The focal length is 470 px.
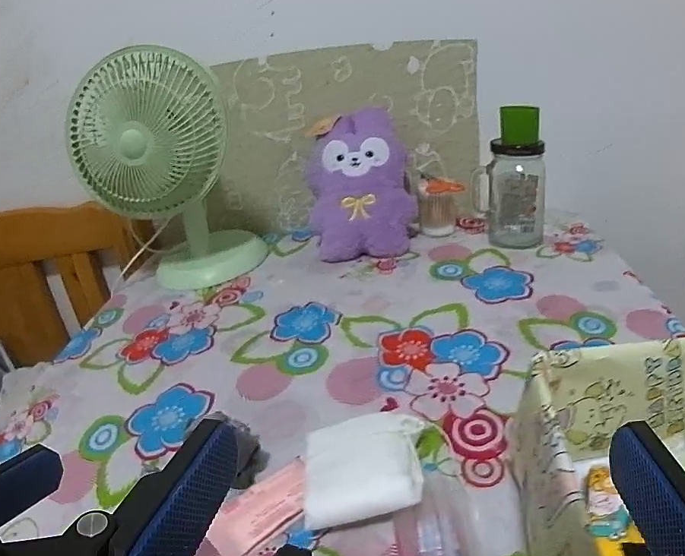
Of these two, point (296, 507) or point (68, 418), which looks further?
point (68, 418)

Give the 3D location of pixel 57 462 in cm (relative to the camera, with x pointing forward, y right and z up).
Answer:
(14.6, -11.3, -6.7)

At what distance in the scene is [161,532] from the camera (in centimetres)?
7.5

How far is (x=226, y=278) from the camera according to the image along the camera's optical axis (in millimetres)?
626

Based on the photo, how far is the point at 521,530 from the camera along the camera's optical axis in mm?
236

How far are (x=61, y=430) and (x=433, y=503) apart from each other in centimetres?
35.2

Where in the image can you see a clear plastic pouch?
[445,555]

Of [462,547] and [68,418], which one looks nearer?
[462,547]

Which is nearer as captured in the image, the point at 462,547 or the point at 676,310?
the point at 462,547

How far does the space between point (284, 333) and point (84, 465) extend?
244mm

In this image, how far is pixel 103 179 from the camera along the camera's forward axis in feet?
1.694

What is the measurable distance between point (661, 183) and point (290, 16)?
669mm

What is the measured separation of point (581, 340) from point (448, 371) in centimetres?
13.4

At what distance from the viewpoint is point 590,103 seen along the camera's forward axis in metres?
0.625

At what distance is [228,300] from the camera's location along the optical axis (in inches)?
22.56

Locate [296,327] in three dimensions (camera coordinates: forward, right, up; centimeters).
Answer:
(49.0, -4.8, -5.2)

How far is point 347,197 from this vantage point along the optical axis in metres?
0.606

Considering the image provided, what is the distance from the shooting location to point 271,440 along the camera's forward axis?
1.128ft
